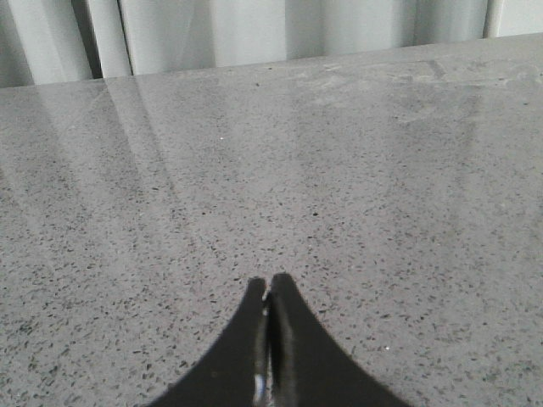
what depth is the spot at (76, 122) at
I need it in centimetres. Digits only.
46.2
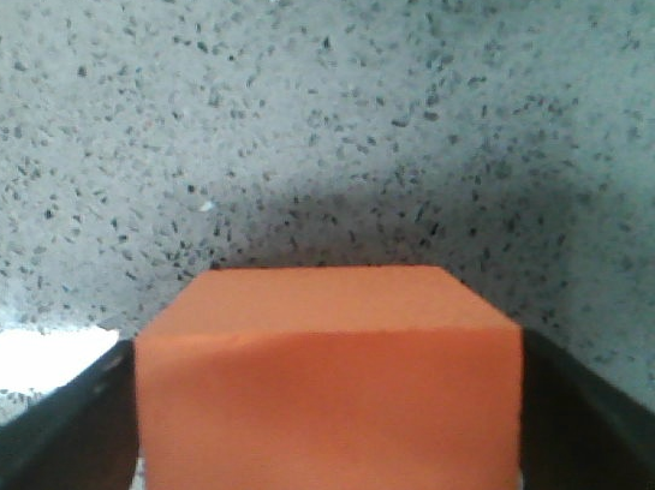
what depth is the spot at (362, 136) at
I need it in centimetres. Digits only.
14.9
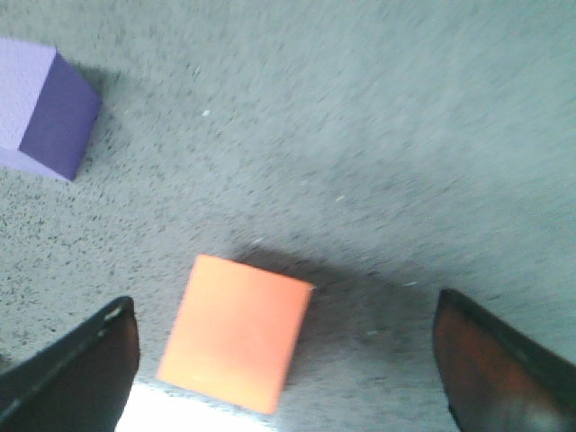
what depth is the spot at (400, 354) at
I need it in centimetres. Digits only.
26.8
